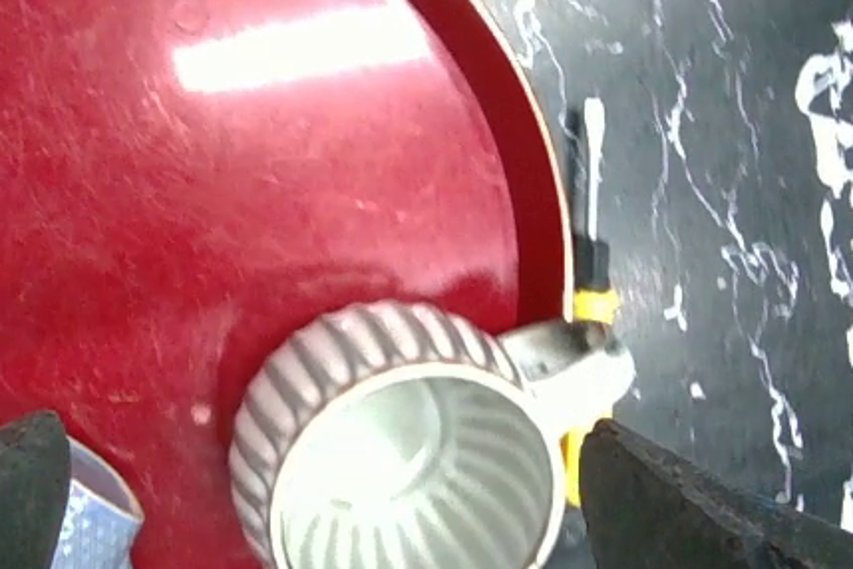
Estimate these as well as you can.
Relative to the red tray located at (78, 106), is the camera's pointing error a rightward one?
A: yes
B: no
A
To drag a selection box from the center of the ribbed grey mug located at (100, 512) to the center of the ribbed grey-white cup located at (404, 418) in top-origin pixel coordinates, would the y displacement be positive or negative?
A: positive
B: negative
B
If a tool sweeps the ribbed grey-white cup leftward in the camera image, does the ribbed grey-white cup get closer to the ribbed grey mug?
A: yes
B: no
A
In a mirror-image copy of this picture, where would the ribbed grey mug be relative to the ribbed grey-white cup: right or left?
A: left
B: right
B
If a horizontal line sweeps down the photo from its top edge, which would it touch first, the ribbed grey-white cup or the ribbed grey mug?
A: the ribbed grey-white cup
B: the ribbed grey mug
A
